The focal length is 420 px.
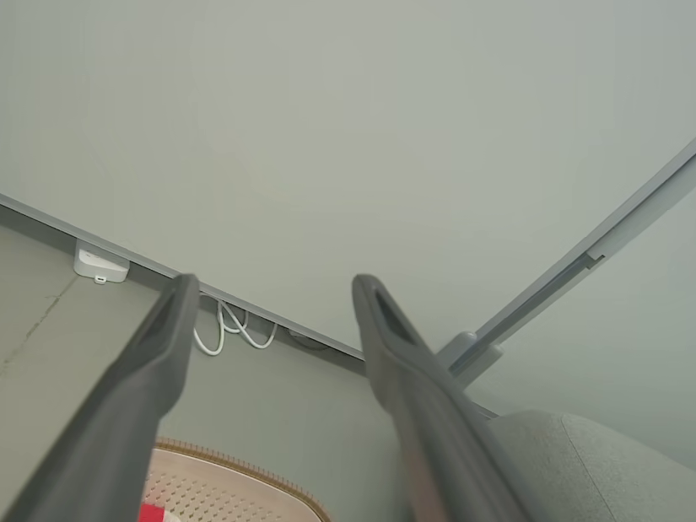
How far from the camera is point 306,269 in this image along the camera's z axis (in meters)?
0.747

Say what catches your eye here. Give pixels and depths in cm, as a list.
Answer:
- seat (601, 491): 51.5 cm

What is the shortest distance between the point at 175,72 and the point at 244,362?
512mm

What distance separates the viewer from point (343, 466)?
29.00 inches

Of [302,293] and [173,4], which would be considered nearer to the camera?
[173,4]

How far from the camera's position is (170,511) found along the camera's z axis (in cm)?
46.8

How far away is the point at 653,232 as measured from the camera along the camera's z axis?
0.778 metres

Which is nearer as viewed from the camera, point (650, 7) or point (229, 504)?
point (229, 504)

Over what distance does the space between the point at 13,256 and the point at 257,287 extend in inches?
16.57

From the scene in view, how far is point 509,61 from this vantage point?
58.8 cm

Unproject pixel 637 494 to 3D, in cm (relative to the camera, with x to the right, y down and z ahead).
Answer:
(34.2, 27.8, 52.4)

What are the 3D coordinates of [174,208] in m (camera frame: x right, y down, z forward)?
(-0.285, -0.087, 0.648)

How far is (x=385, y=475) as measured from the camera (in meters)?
0.784

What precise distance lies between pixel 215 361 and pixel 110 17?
1.834ft

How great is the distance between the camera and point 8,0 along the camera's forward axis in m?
0.454

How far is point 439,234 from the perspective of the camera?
735 millimetres

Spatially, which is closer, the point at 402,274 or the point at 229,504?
the point at 229,504

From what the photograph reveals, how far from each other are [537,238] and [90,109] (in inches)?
29.59
